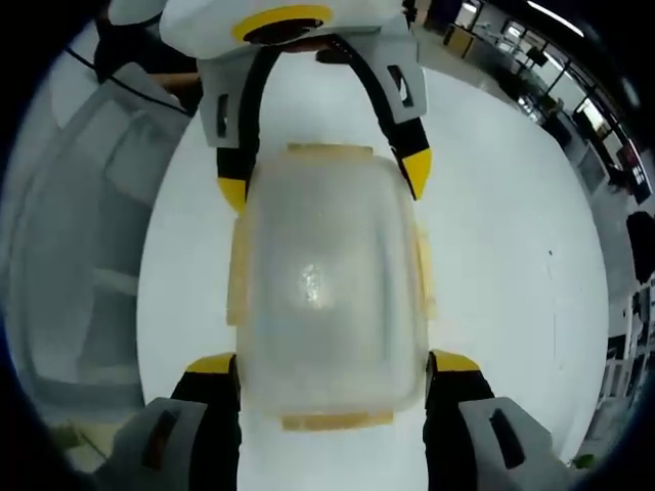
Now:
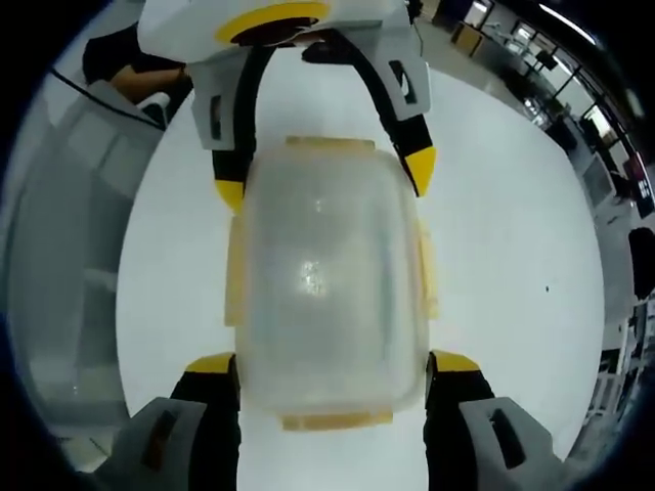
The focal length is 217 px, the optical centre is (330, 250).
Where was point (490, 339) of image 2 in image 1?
[507, 292]
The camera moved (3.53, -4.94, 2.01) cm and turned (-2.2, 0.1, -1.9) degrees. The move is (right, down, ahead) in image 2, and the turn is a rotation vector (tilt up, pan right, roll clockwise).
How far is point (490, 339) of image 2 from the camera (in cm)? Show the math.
Match in image 1: (507, 292)
Lens distortion: too large to triangulate
Depth ~ 18.2 cm
